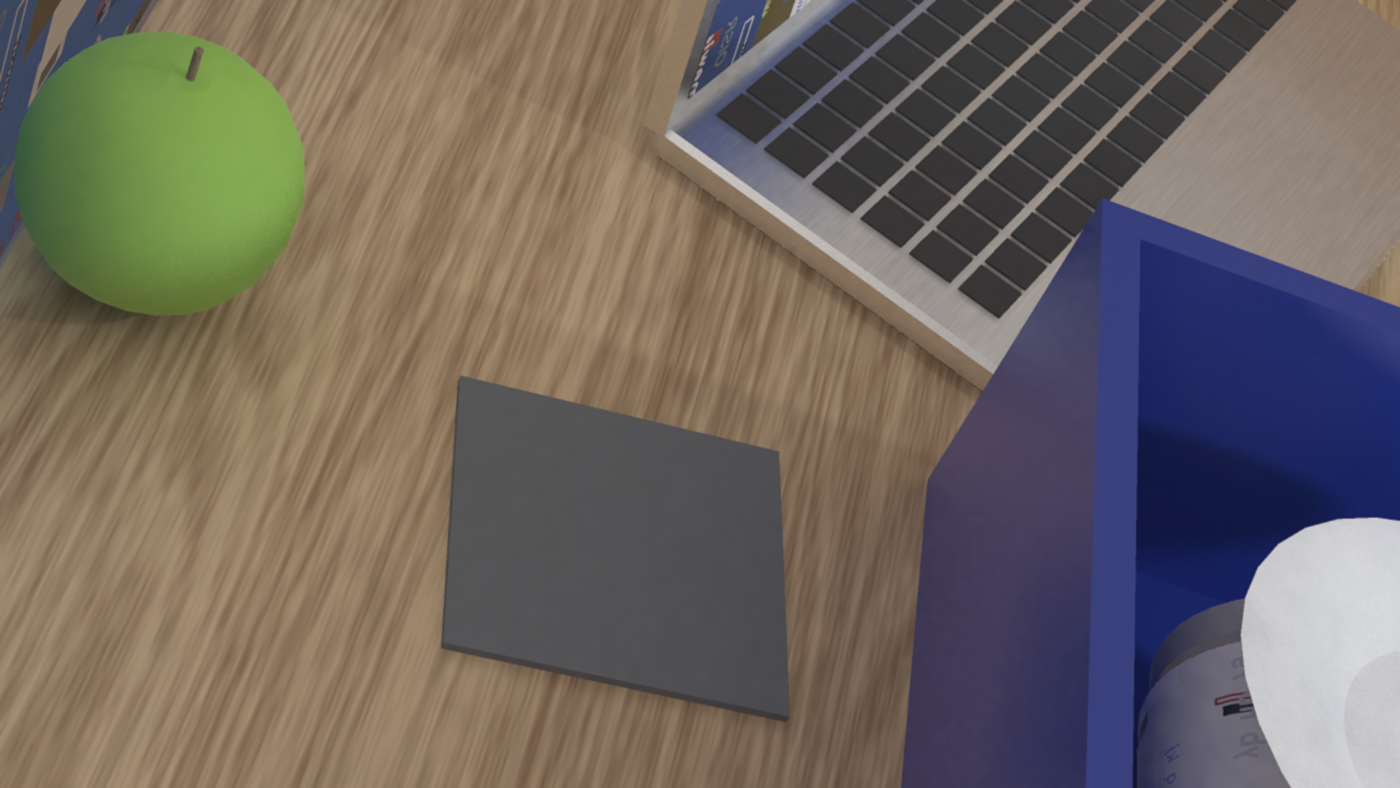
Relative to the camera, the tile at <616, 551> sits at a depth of 80.8 centimeters.
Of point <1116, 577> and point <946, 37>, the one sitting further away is point <946, 37>.
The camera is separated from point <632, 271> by 89.0 centimeters.
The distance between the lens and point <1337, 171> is 103.5 centimeters.
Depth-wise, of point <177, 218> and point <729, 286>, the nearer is point <177, 218>.
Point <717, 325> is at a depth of 88.7 centimeters.
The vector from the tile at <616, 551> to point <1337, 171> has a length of 35.7 centimeters.
